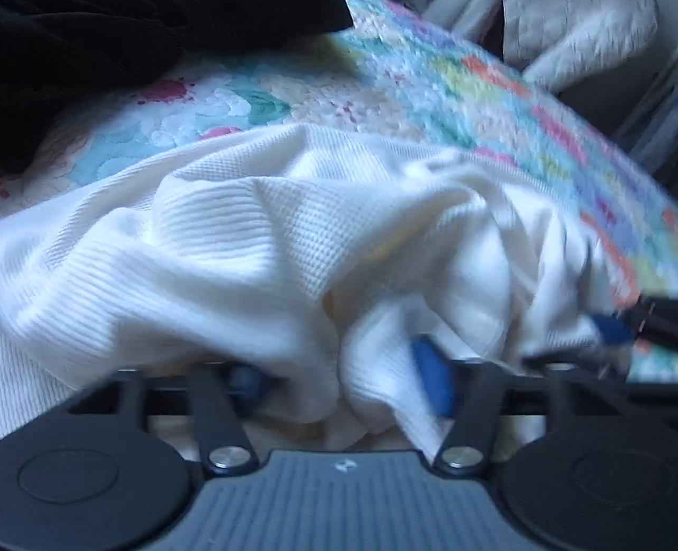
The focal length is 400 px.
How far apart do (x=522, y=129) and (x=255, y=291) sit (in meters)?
0.567

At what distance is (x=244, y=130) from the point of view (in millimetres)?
291

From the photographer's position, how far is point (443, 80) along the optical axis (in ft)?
1.826

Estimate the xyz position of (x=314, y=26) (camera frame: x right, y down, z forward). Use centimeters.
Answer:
(-2.8, -27.2, 37.5)

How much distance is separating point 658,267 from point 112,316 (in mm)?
704

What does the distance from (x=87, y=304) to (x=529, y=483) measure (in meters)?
0.126

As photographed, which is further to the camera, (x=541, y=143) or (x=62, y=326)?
(x=541, y=143)

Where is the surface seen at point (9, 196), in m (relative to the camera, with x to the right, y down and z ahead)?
(-0.213, -0.047, 0.187)

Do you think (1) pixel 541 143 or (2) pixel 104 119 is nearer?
(2) pixel 104 119

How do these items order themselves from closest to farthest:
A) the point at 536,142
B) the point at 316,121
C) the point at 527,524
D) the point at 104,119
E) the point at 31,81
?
1. the point at 527,524
2. the point at 31,81
3. the point at 104,119
4. the point at 316,121
5. the point at 536,142

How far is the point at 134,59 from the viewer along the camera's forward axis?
26.2 cm

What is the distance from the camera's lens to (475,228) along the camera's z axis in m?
0.153

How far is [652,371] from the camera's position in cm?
32.0

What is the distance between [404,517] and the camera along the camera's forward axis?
5.0 centimetres

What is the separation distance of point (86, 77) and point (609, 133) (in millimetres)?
1482

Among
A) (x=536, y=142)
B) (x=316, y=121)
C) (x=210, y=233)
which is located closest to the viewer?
(x=210, y=233)

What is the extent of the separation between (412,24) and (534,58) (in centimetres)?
51.8

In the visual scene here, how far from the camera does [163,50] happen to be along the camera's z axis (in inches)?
11.05

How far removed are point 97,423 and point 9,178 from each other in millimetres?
237

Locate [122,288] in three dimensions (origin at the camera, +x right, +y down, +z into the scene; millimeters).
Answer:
(-66, 5, 109)

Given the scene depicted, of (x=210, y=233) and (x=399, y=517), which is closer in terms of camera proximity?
(x=399, y=517)

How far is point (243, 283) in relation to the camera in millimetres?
115

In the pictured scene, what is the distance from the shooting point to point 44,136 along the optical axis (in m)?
0.220
